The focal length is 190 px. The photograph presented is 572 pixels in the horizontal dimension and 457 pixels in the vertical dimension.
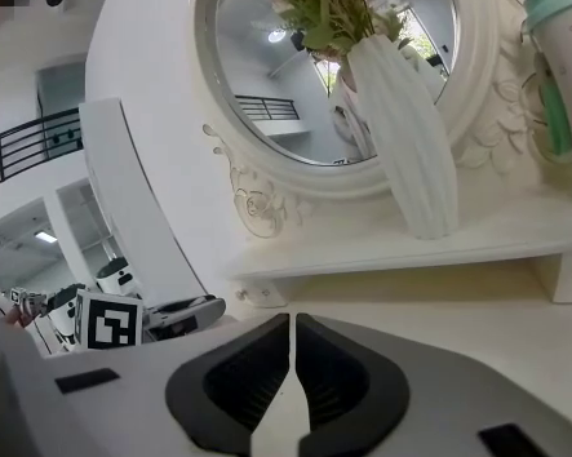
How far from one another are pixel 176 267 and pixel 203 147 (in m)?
0.776

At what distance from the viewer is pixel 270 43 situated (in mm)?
273

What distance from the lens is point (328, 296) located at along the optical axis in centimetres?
32.7

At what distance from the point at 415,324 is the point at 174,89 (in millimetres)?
741

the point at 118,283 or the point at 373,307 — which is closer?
the point at 373,307

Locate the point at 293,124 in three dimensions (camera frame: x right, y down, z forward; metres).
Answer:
(0.013, -0.186, 0.324)

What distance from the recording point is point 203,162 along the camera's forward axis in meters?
0.498

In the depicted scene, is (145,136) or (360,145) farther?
(145,136)

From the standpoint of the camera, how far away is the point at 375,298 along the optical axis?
266 millimetres

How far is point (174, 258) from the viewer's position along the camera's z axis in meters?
0.992

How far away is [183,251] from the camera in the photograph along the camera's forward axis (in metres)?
1.001

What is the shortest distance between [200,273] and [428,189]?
3.364 feet

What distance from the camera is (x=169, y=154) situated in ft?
2.039

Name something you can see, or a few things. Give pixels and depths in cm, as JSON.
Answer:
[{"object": "low raised shelf", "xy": [462, 239], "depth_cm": 15.2}]

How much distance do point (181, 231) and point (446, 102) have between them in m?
1.006

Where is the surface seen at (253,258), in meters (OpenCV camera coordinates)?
(-0.069, 0.065, 0.414)

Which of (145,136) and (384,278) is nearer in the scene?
(384,278)

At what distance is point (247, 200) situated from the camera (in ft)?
1.449
